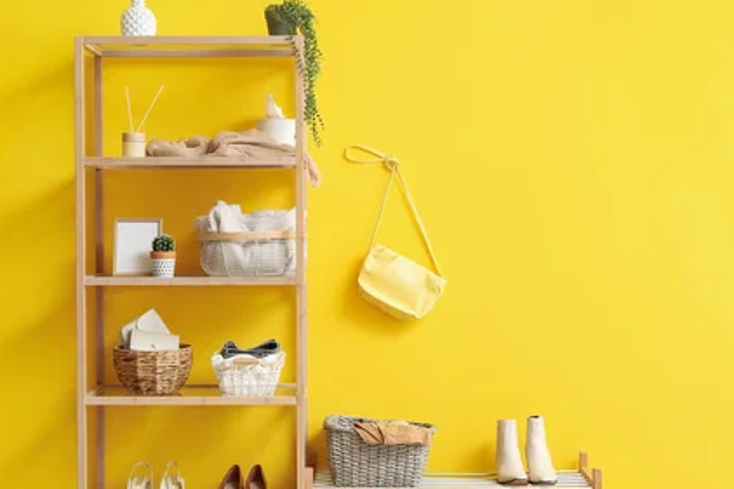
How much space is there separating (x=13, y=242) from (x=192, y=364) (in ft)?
2.47

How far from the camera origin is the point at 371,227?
3459 millimetres

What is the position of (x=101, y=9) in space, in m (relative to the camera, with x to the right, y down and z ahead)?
(-0.92, -0.81, 3.42)

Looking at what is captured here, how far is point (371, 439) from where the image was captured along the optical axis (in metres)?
3.12

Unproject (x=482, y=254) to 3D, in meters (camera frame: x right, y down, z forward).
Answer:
(0.40, 0.04, 3.46)

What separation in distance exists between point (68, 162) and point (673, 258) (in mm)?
2133

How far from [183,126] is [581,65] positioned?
1.40 m

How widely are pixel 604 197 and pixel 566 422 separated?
80cm

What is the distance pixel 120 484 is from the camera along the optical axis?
345 cm

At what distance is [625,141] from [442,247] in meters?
0.73

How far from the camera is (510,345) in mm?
3460

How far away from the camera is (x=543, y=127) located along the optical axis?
345 cm

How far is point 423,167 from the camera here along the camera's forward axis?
3.45 metres

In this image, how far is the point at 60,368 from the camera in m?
3.44

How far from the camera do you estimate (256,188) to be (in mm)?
3432

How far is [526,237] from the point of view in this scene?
3.46 meters

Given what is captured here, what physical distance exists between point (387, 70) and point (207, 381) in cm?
126

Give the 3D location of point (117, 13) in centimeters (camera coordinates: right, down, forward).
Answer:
(-86, -80, 342)
